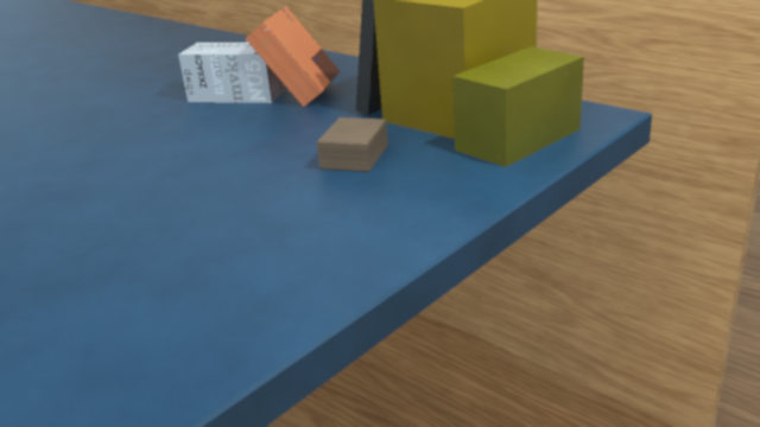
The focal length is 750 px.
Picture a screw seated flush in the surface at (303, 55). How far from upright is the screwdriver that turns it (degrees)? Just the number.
54

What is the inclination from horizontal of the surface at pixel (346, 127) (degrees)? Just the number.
0

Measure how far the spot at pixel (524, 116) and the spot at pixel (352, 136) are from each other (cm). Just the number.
13.3

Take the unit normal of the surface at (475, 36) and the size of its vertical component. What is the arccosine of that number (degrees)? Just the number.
90

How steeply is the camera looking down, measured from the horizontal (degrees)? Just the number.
28

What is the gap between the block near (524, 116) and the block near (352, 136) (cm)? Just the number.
5.7

